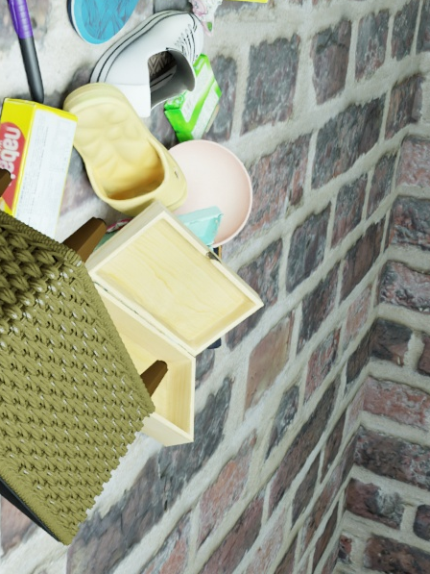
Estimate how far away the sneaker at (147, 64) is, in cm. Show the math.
Edges: (90, 82), (193, 13)
Actual span parallel to the image plane ≈ 15.7 cm
Apparent span = √((193 − 90)² + (82 − 13)²) = 124 px
Focal length ≈ 880 px
Depth = focal length × actual span ÷ apparent span = 880 × 15.7 ÷ 124 = 111.4 cm
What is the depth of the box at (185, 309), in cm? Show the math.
Edges: (154, 202), (177, 445)
Actual span parallel to the image plane ≈ 30.7 cm
Apparent span = √((177 − 154)² + (445 − 202)²) = 244 px
Depth = focal length × actual span ÷ apparent span = 880 × 30.7 ÷ 244 = 110.7 cm
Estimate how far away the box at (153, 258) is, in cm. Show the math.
Edges: (122, 228), (222, 318)
Actual span parallel to the image plane ≈ 17.6 cm
Apparent span = √((222 − 122)² + (318 − 228)²) = 135 px
Depth = focal length × actual span ÷ apparent span = 880 × 17.6 ÷ 135 = 114.7 cm
